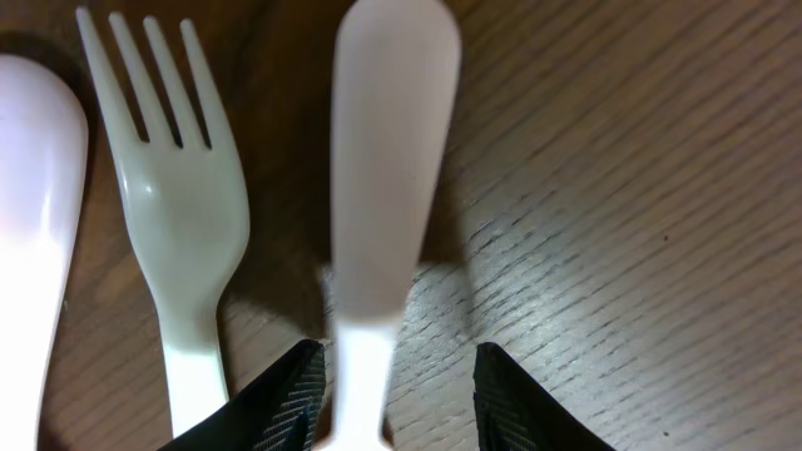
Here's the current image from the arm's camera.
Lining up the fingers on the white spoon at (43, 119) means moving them 7 cm left and 6 cm up.
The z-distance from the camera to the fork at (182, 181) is 9 cm.
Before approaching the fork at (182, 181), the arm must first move 5 cm left and 4 cm up.
